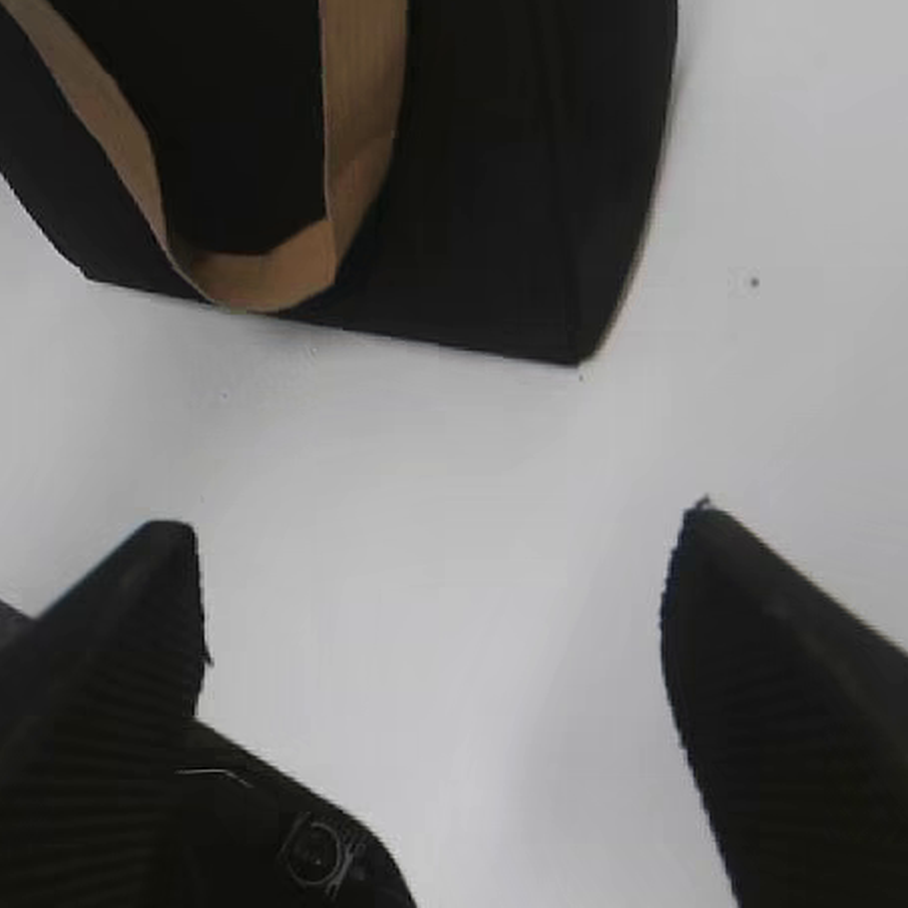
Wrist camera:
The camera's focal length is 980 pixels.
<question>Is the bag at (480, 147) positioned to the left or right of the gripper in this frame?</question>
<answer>right</answer>
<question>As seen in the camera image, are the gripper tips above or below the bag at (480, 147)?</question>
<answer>below</answer>
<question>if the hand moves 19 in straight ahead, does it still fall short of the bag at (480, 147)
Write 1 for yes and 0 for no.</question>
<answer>0</answer>
